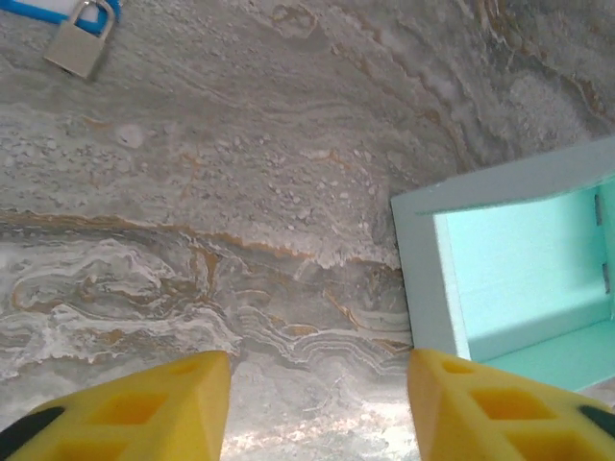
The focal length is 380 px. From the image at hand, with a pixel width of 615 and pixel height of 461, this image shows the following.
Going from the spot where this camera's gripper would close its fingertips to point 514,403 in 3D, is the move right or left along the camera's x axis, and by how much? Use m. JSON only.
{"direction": "right", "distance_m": 0.036}

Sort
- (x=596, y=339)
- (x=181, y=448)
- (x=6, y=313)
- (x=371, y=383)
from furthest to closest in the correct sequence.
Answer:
(x=596, y=339)
(x=371, y=383)
(x=6, y=313)
(x=181, y=448)

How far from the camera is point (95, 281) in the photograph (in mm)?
154

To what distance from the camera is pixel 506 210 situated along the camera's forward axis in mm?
218

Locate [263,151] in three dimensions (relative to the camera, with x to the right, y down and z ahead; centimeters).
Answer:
(-2.3, -3.7, 17.6)

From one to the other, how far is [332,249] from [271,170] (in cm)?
4.8

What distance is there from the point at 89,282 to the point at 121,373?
1.58 inches

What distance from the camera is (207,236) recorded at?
168 mm

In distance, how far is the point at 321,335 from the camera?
0.18 metres

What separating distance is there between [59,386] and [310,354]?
0.11 meters

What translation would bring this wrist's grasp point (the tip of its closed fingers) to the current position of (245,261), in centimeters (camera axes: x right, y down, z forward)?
(-3.2, -2.1, 8.0)

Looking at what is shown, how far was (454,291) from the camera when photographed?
159 mm

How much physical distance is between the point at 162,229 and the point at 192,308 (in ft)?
0.12

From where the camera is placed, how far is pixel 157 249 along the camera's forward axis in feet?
0.53

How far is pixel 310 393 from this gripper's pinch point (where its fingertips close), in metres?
0.10

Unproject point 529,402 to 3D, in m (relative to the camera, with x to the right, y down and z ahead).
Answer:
(0.039, 0.031, 0.067)

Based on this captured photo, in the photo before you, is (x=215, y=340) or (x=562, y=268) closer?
(x=215, y=340)

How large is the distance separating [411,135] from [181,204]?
0.400 ft

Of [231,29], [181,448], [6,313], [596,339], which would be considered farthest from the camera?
[596,339]

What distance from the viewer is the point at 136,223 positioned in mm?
159

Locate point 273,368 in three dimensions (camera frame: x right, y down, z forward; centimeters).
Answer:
(-1.8, 6.4, 17.6)

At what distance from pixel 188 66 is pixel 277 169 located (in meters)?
0.06

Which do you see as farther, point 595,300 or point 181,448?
point 595,300

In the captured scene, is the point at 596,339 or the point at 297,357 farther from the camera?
the point at 596,339

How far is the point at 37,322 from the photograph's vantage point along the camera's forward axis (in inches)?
5.82

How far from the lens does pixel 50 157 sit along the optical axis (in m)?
0.15

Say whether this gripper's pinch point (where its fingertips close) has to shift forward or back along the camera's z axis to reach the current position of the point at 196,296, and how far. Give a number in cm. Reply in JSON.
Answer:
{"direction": "forward", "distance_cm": 7.4}
